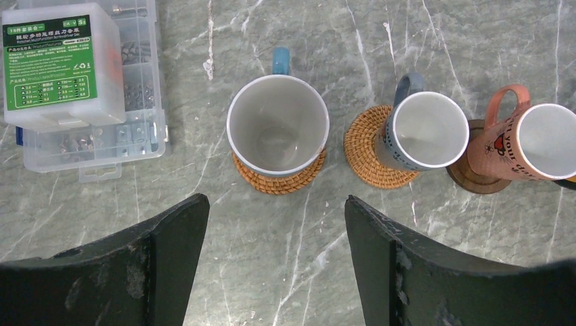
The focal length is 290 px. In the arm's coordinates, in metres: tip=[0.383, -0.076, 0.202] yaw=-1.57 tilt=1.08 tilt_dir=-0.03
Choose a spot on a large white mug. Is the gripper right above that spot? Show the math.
Large white mug: pixel (277, 125)
Going straight down, the gripper lands at: (272, 211)
Offset right in the picture ~ 0.003 m
Offset up in the picture ~ 0.097 m
Picture right, in the arm's axes = (cos(yaw), sin(yaw)) = (cos(-1.57), sin(-1.57)) = (0.001, -1.000)
Picture up, in the arm's axes = (-sin(yaw), cos(yaw)) = (1.000, 0.001)
Move = offset right * picture right + offset up * picture up = 0.003 * (0.001, -1.000) + 0.097 * (1.000, 0.001) = (0.097, -0.003) m
Goal = tip + move = (0.383, -0.076) + (0.097, -0.003) = (0.480, -0.079) m
Distance to move = sqrt(0.097**2 + (-0.003)**2) = 0.097 m
Lined up (within 0.02 m)? 0.097 >= 0.02, so no
